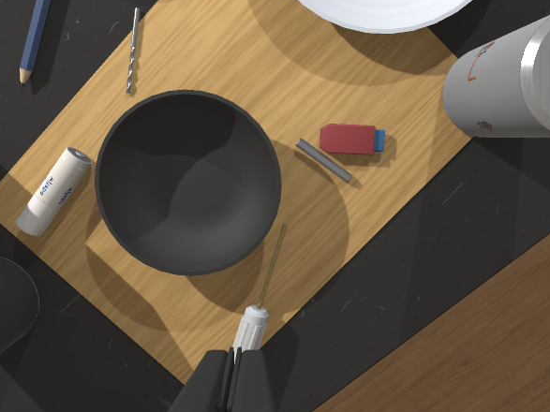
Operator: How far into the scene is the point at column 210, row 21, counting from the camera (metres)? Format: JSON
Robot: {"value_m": 0.342}
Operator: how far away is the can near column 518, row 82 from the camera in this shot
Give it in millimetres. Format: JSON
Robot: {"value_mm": 233}
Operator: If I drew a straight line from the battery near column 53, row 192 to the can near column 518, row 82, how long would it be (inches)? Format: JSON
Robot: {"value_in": 12.3}
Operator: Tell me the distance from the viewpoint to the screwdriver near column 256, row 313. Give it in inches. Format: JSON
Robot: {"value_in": 14.1}
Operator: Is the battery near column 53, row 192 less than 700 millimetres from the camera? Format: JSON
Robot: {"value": true}
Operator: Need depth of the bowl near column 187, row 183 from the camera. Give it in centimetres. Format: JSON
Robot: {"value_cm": 35.7}
